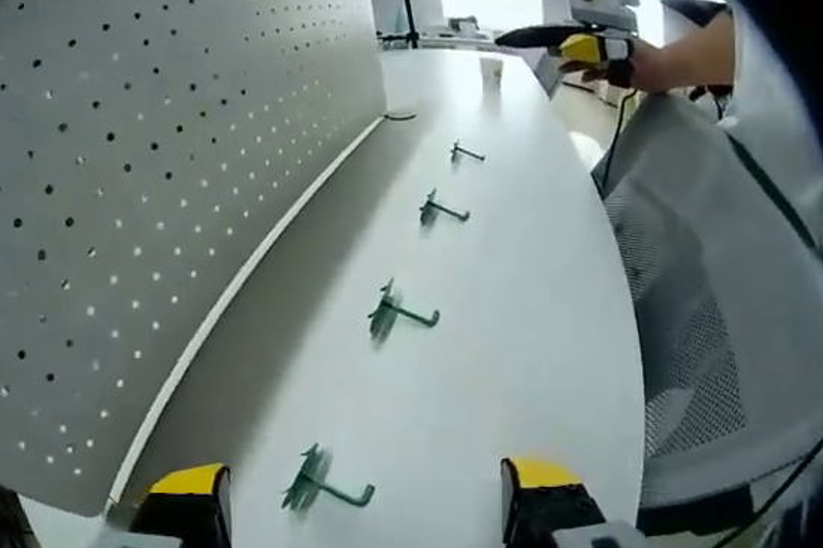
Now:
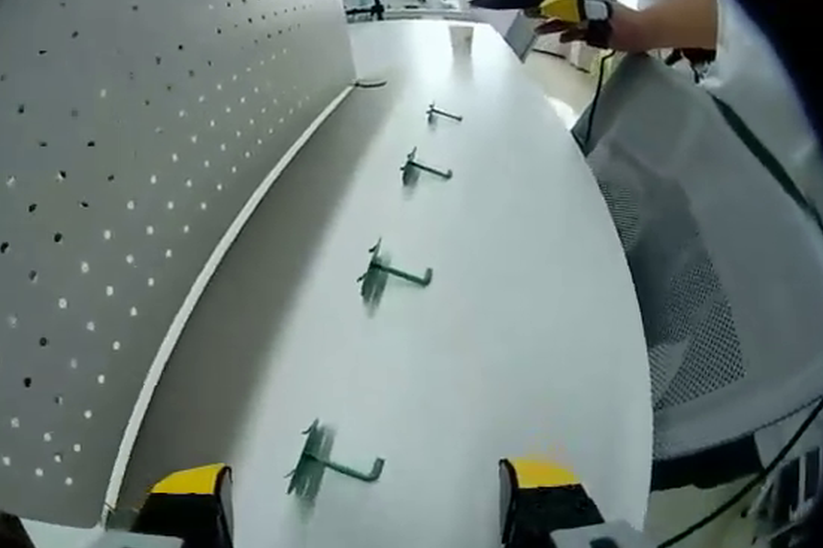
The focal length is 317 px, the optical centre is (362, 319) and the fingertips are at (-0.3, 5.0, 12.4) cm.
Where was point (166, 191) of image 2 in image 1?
[195, 215]
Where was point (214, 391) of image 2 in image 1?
[224, 408]
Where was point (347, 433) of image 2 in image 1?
[343, 457]
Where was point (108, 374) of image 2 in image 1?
[127, 379]
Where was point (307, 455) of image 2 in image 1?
[303, 476]
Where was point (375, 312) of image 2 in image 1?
[382, 348]
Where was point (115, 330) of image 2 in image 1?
[137, 340]
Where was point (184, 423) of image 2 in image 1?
[192, 437]
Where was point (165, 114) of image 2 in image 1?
[197, 140]
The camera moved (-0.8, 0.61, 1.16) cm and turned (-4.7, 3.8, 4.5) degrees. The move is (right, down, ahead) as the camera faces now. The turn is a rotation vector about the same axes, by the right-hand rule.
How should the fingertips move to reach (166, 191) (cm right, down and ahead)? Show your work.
Match in image 1: (195, 215)
Lens distortion: too large to triangulate
Depth: about 18.2 cm
Right of the camera: about -14.1 cm
Down from the camera: about -9.2 cm
Offset = (right, down, depth) - fingertips = (-14.1, -9.2, 18.2) - (-0.3, 5.0, 12.4) = (-13.8, -14.2, 5.8) cm
Between the fingers? no
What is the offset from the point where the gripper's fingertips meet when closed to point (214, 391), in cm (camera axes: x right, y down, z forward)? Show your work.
Match in image 1: (224, 408)
Lens distortion: too large to triangulate
Depth: about 19.3 cm
Right of the camera: about -10.0 cm
Down from the camera: about 4.9 cm
Offset = (right, down, depth) - fingertips = (-10.0, 4.9, 19.3) - (-0.3, 5.0, 12.4) = (-9.7, -0.1, 6.9) cm
Between the fingers? no
